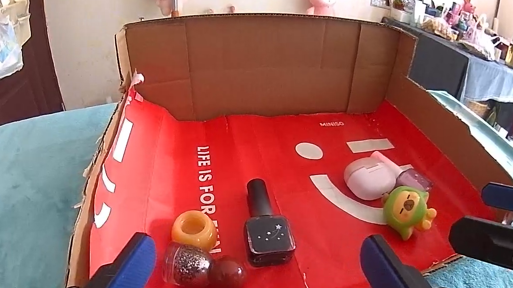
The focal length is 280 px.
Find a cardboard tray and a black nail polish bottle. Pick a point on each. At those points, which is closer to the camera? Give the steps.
Cardboard tray: at (203, 66), depth ≈ 30.4 cm
Black nail polish bottle: at (267, 233), depth ≈ 19.5 cm
Comparison: 19.5 < 30.4
Closer: black nail polish bottle
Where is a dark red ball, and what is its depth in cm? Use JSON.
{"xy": [227, 273], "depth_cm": 17.0}
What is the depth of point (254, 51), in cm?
30.4
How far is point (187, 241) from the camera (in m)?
0.191
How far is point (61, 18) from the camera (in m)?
0.992
